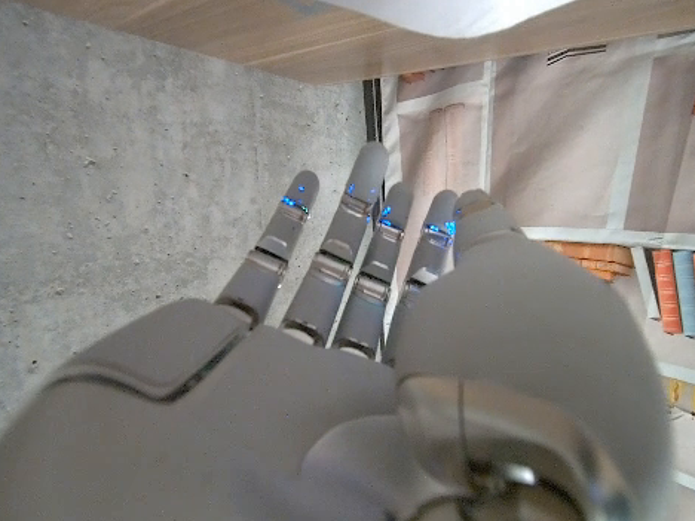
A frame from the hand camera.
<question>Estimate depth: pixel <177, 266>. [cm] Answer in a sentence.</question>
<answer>The depth is 46.7 centimeters.</answer>
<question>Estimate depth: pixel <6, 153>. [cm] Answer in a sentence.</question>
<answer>The depth is 31.7 centimeters.</answer>
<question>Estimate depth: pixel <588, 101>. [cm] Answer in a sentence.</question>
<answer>The depth is 39.2 centimeters.</answer>
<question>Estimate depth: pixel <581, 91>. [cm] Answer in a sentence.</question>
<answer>The depth is 39.5 centimeters.</answer>
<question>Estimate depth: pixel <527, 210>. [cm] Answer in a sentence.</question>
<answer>The depth is 45.6 centimeters.</answer>
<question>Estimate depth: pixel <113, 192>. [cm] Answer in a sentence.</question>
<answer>The depth is 39.1 centimeters.</answer>
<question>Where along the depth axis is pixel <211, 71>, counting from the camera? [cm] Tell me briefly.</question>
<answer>Approximately 44.6 centimeters.</answer>
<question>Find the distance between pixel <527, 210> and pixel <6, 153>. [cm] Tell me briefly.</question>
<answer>approx 58.8 centimeters</answer>
